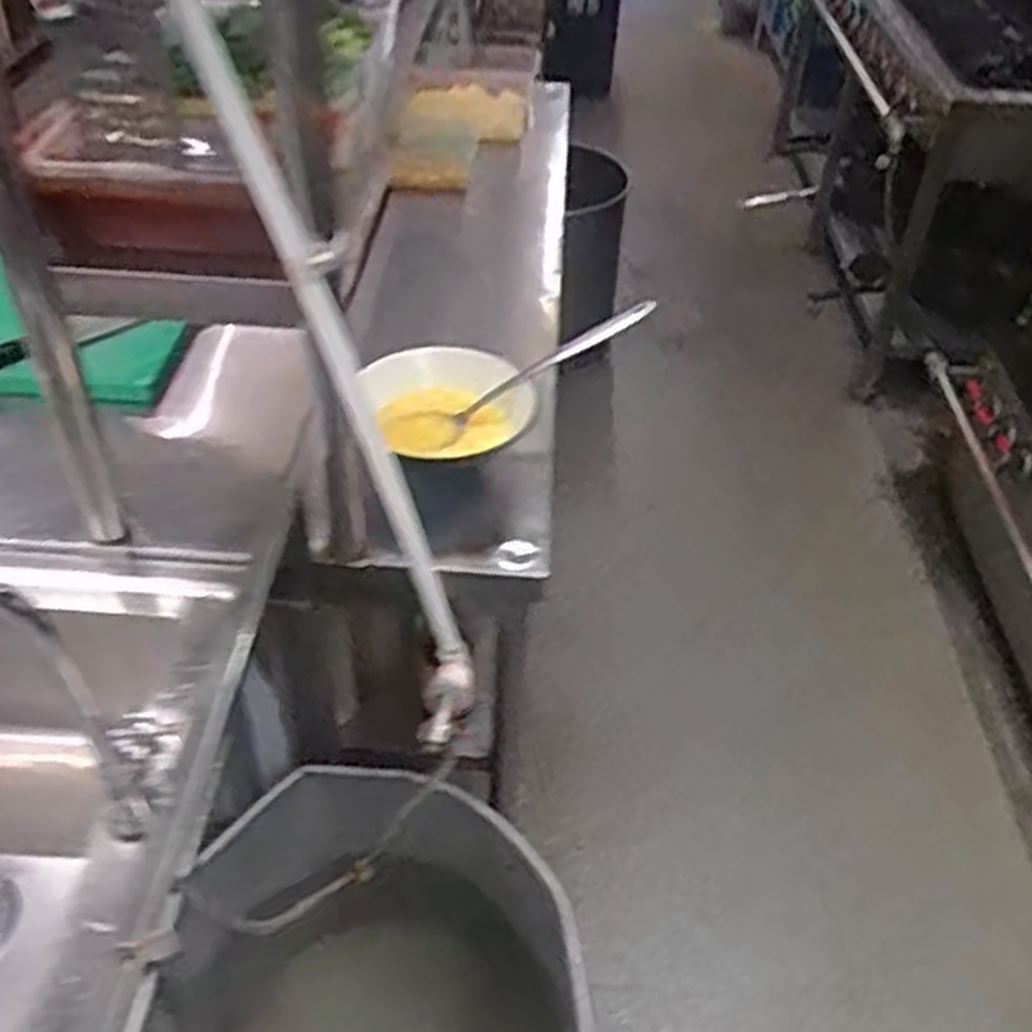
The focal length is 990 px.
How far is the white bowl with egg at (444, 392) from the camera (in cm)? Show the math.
Endpoints: (370, 400), (539, 400)
Actual span ≈ 19.5 cm
Span in the image = 539 − 370 = 169 px
Distance = focal length × actual span / span in the image = 990 × 19.5 / 169 = 114.2 cm
